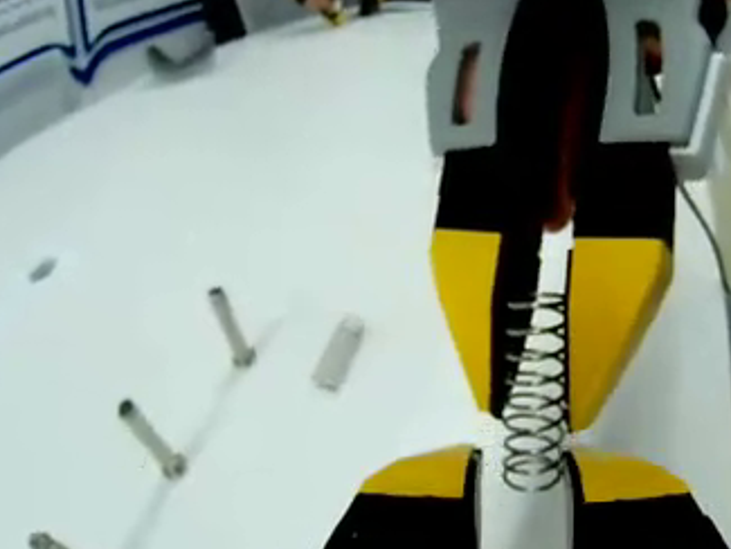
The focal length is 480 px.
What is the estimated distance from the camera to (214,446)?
260 mm

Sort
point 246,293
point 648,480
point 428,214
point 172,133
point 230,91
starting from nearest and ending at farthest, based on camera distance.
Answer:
1. point 648,480
2. point 246,293
3. point 428,214
4. point 172,133
5. point 230,91

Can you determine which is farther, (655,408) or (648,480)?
(655,408)

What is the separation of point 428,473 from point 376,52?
38.34 inches

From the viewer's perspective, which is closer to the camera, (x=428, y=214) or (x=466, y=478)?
(x=466, y=478)

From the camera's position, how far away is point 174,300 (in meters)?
0.37

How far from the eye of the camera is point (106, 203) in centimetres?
51.4

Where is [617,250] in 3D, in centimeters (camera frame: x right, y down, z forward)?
(5.2, -0.4, 8.9)

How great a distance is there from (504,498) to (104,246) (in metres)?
0.43

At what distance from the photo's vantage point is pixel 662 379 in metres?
0.24

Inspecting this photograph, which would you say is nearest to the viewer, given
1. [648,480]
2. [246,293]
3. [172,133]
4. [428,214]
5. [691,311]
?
[648,480]

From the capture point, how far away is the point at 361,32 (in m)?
1.14

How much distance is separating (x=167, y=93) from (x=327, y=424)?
33.17 inches

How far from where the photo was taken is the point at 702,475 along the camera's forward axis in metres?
0.19

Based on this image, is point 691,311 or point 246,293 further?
point 246,293

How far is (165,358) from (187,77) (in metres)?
0.84

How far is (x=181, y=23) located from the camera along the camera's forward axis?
85.34 inches

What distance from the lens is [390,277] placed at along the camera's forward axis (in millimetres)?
358

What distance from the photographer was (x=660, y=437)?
0.708 feet

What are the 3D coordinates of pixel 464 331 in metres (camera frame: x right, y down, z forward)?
(0.024, 0.014, 0.115)

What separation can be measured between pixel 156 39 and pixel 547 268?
243.7 cm

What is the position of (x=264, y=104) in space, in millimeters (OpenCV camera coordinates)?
(-173, -259, 718)

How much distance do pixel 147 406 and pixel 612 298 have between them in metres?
0.29
